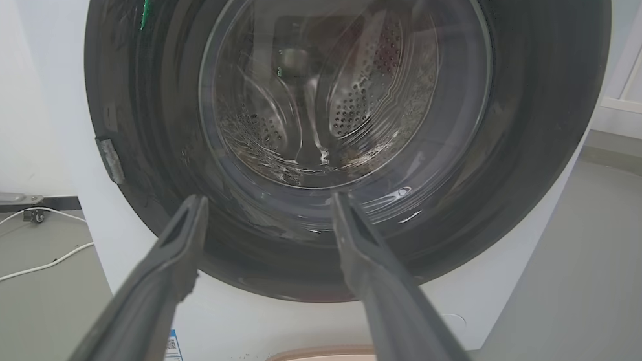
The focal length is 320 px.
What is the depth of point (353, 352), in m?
0.455
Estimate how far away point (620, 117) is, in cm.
134.2
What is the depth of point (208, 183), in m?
0.361
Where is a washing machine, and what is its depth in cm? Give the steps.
Position in the image: (265, 83)
Opposite edges: (68, 164), (573, 164)
Size in the image = 573 - 68 = 505 px
Actual size ≈ 55.4 cm
Distance from the camera = focal length * actual size / size in the image = 320 * 55.4 / 505 = 35.1 cm
